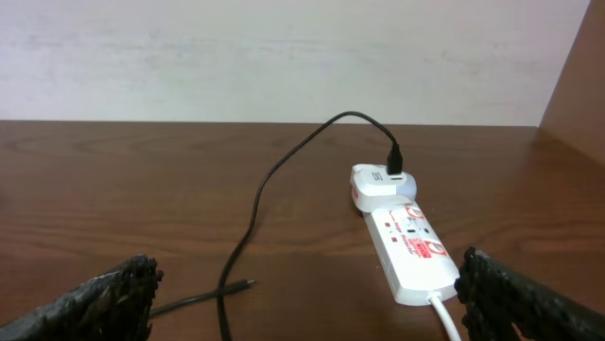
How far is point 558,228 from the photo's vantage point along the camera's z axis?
369 millimetres

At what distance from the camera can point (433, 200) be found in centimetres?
41.3

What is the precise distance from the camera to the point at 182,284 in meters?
0.285

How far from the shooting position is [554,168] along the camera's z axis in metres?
0.497

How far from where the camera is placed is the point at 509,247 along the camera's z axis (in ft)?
1.114

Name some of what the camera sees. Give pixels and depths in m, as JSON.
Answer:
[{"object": "pale wall", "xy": [283, 57], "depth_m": 0.555}]

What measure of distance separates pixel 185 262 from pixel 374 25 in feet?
1.592

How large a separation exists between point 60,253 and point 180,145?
24.8 centimetres

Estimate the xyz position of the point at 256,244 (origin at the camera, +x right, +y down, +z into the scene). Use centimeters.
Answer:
(-4.6, 8.2, 33.1)

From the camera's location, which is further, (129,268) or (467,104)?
(467,104)

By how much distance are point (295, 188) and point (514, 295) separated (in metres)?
0.356

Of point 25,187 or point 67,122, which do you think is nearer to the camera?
point 25,187

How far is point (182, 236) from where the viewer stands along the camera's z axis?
338 mm

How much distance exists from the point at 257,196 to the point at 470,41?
49.0cm

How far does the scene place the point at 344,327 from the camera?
0.255 m

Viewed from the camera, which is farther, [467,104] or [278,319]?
[467,104]

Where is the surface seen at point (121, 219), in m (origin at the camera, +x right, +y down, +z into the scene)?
(-0.209, 0.059, 0.358)

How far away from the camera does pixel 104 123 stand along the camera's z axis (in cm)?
58.5
